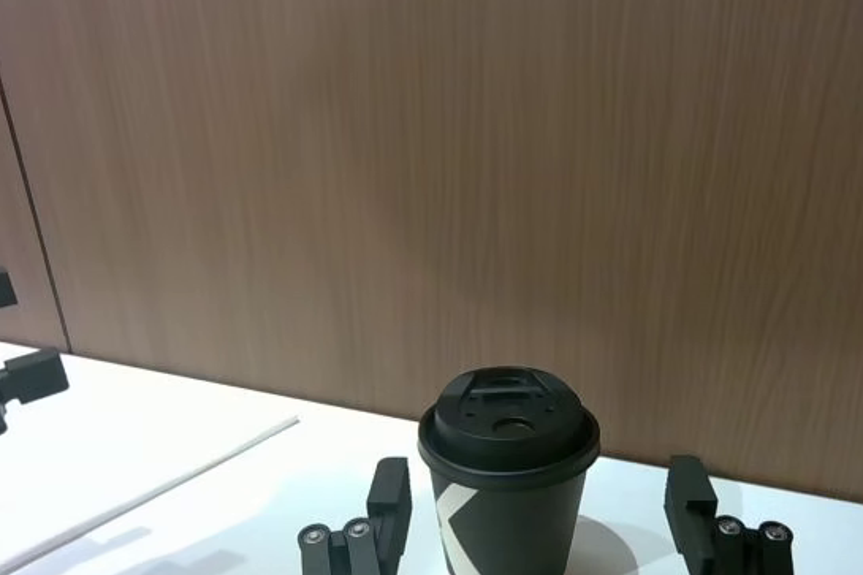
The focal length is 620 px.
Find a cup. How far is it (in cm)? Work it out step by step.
Location: (509, 439)
Edges: (435, 502), (589, 465)
Size in pixels = sqrt((589 - 435)^2 + (502 - 465)^2) = 158 px
Real size ≈ 7.6 cm
Distance = focal length * real size / size in pixels = 620 * 7.6 / 158 = 29.8 cm
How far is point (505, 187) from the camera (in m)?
0.412
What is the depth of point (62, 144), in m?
0.518
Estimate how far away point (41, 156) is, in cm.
53.0
